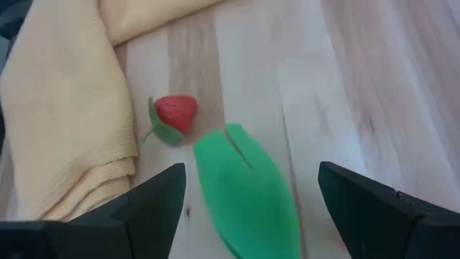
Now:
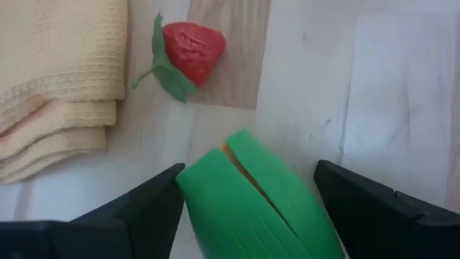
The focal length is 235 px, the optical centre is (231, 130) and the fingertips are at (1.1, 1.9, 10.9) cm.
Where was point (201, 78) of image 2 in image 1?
[186, 127]
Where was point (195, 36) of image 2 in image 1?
[175, 103]
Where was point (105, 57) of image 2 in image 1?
[121, 130]
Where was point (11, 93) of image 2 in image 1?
[66, 168]
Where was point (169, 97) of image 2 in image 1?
[167, 146]
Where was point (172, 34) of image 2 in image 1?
[161, 105]
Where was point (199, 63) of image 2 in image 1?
[182, 118]
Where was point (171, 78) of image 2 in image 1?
[165, 131]
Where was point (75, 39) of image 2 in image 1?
[100, 123]
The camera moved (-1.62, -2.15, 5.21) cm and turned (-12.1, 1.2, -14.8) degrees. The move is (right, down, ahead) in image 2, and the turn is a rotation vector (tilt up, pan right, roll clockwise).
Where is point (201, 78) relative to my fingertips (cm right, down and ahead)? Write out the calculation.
In image 1: (186, 127)
Lens distortion: small
Corrected for the turn = (186, 127) rotated by (12.1, -1.2, 14.8) degrees = (188, 64)
Parallax in y = 64 - 78 = -14 px
Pixels from centre = 64 - 130 = -66 px
Depth = (focal length * move down - pixels from centre * move ahead) / parallax = (235 * (-2.15) - (-66) * 5.21) / (-14) = (-505.25 - (-343.86)) / (-14) = -161.39 / (-14) = 11.5 cm
Right of the camera = (x - centre x) * depth / focal length = (201 - 231) * 11.5 / 235 = -1.5 cm
Down from the camera = (y - centre y) * depth / focal length = (78 - 130) * 11.5 / 235 = -2.5 cm
Offset = (right, down, depth) - fingertips = (-1.5, -2.5, 11.5) - (1.1, 1.9, 10.9) = (-2.6, -4.4, 0.6) cm
Between the fingers? no
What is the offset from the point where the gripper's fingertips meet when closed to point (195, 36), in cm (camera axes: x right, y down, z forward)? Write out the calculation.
In image 1: (175, 103)
Lens distortion: small
Corrected for the turn = (175, 103) rotated by (12.1, -1.2, 14.8) degrees = (183, 36)
Parallax in x = 183 - 195 = -12 px
Pixels from centre = 183 - 231 = -48 px
Depth = (focal length * move right - pixels from centre * move ahead) / parallax = (235 * (-1.62) - (-48) * 5.21) / (-12) = (-380.7 - (-250.08)) / (-12) = -130.62 / (-12) = 10.9 cm
Right of the camera = (x - centre x) * depth / focal length = (195 - 231) * 10.9 / 235 = -1.7 cm
Down from the camera = (y - centre y) * depth / focal length = (36 - 130) * 10.9 / 235 = -4.4 cm
Offset = (right, down, depth) - fingertips = (-1.7, -4.4, 10.9) - (1.1, 1.9, 10.9) = (-2.8, -6.3, 0.0) cm
Between the fingers? no
